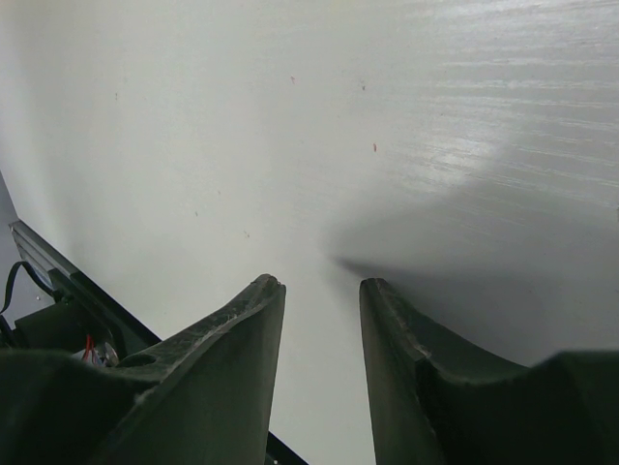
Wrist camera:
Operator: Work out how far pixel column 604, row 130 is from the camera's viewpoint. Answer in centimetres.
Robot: ~8.7 centimetres
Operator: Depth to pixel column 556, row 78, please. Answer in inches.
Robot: ~3.5 inches
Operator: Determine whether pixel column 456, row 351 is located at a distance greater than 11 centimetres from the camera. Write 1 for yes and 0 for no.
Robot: 0
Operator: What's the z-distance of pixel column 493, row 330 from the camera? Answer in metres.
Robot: ~0.123 metres
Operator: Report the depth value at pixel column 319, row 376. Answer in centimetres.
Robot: ~19.9 centimetres
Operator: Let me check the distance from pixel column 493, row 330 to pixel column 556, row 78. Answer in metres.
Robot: ~0.072 metres
